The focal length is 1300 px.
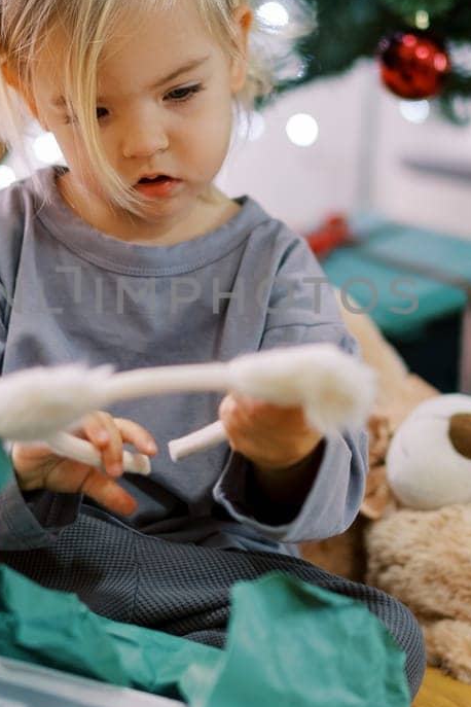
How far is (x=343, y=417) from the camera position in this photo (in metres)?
0.61

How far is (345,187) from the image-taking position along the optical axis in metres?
2.25

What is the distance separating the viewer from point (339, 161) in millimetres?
2221

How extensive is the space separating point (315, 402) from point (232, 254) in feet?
0.92

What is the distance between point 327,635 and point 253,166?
146 cm

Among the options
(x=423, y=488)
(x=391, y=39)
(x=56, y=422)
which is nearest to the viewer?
(x=56, y=422)

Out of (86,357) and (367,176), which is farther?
(367,176)

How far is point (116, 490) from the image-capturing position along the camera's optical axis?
30.0 inches

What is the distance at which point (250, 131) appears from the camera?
97 centimetres

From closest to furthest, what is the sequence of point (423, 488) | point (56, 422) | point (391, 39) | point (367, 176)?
point (56, 422) < point (423, 488) < point (391, 39) < point (367, 176)

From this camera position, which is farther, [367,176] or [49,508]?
[367,176]

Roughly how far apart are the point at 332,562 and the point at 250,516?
0.23 meters

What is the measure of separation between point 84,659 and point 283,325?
26 cm

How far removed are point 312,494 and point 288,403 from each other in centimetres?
15

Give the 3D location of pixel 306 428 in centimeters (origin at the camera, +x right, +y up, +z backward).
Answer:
(4, -4, -67)

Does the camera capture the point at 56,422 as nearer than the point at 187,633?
Yes

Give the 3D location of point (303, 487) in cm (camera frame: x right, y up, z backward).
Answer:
(4, -8, -76)

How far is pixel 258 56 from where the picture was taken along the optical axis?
0.92m

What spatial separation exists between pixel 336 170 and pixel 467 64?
0.80 meters

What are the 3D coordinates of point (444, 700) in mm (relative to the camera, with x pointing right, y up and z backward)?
(145, -240, -923)

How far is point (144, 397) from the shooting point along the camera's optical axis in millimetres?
838

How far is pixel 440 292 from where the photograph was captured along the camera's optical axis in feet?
4.54

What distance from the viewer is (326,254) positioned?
1.50 metres
